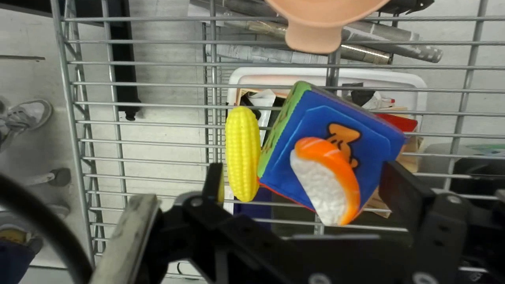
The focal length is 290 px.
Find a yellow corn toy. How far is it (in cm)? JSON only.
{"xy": [241, 127], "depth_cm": 24.9}
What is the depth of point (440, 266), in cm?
7.3
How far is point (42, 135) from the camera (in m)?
1.077
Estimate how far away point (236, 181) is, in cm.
26.2
